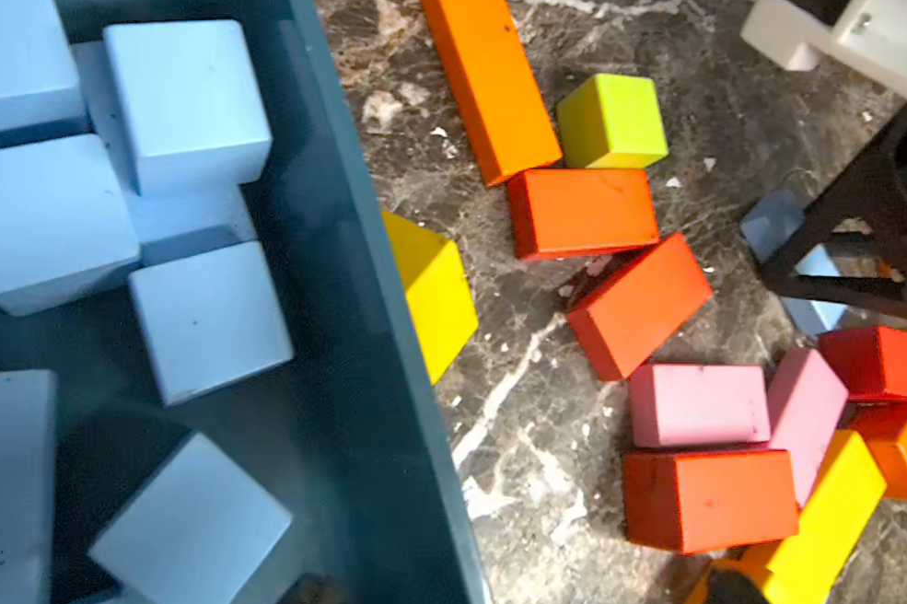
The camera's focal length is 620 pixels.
**Question:** Tapping the pink brick @ x=688, y=403 on its right edge sends it which way, away from the centre or toward the centre of the image?
**Answer:** toward the centre

**Question:** A graduated filter darkens the photo progressively toward its top edge. Which of the lime-green cube @ x=609, y=119 or the pink brick @ x=688, y=403 gets darkened more?
**Answer:** the lime-green cube

**Question:** If you swept your gaze across the photo from one side edge to the other, which edge, right or left, should you start from to reach the lime-green cube @ x=609, y=119 as early as possible?
**Answer:** right

